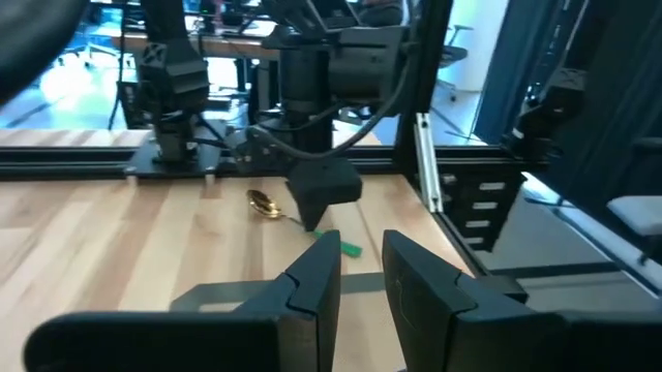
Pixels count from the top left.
To line the gripper up with the gold spoon at 263,205, it needs to move 10.9 centimetres left.
From the hand camera's perspective, the green handle at 350,249 is offset from the gripper centerline by 15.0 centimetres down.
Looking down the gripper's axis, the fingertips are behind the gold spoon at 263,205 by 33.3 centimetres.
